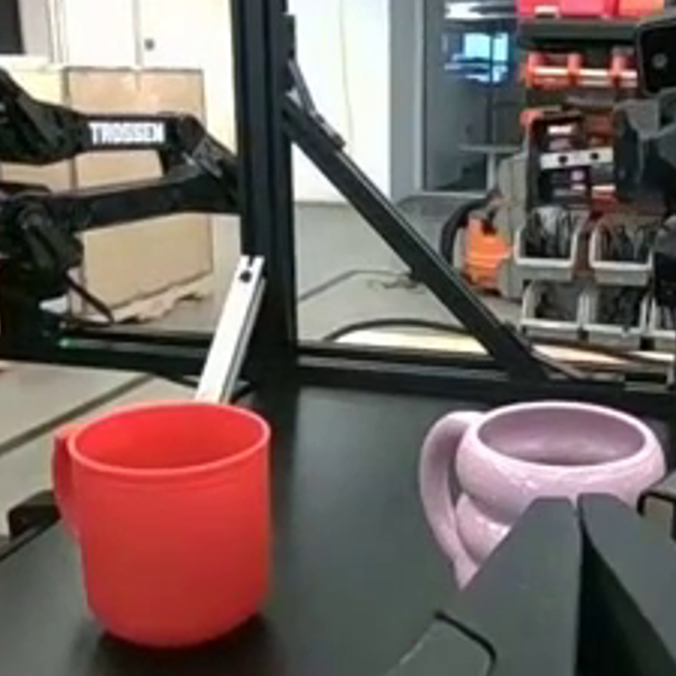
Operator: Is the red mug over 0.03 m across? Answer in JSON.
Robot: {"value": true}
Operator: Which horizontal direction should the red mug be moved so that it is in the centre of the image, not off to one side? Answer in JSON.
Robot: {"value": "right"}
